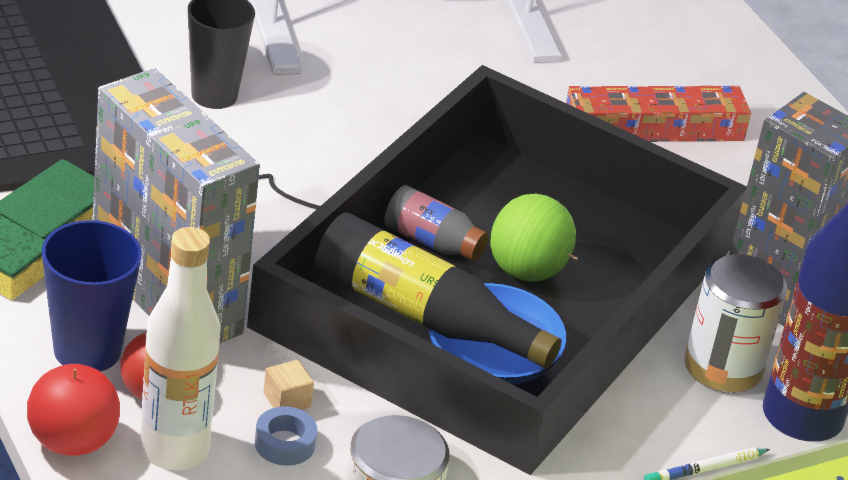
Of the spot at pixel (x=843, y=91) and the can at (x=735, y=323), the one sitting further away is the spot at pixel (x=843, y=91).
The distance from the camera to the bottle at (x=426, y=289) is 7 ft.
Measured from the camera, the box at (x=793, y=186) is 7 ft away.
